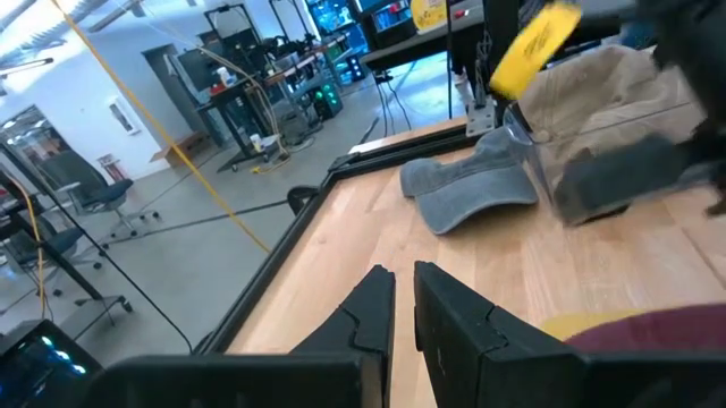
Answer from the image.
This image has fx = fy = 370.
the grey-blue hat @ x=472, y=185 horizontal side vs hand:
right
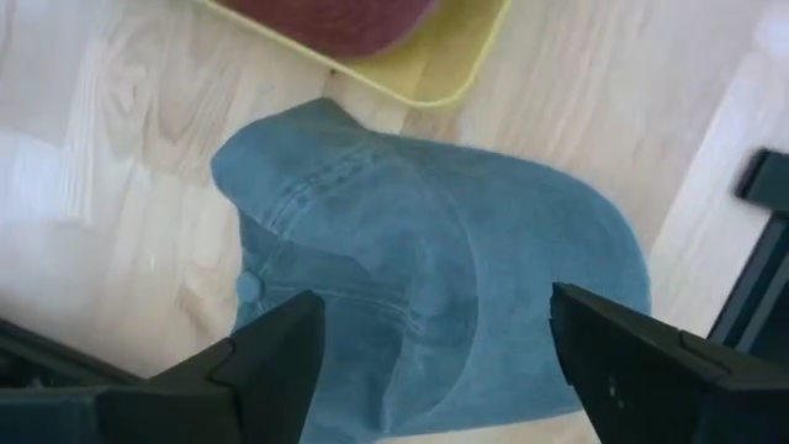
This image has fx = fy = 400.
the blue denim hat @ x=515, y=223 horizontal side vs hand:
right
